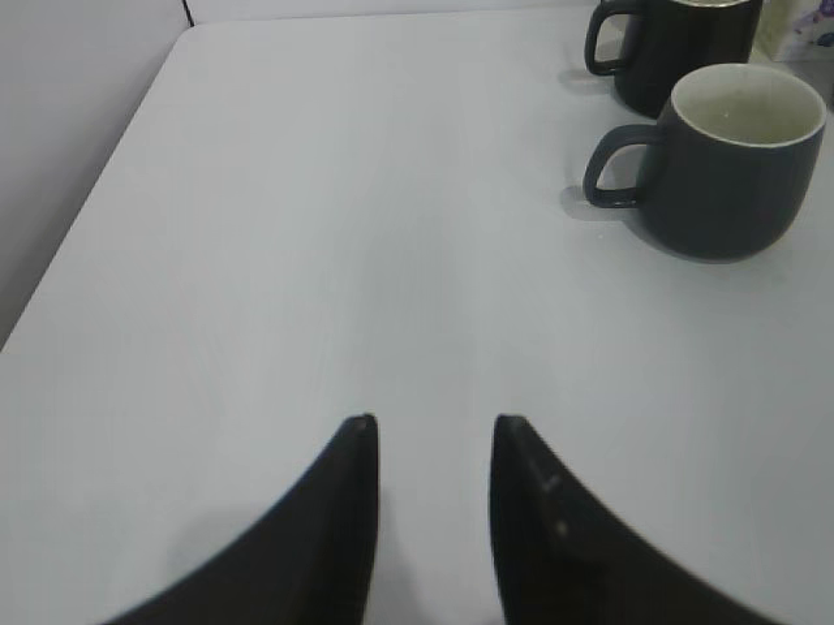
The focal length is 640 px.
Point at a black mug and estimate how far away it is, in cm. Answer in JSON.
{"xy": [734, 142], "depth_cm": 32.4}
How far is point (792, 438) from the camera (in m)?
0.298
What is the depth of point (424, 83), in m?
0.523
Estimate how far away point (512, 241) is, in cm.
39.6
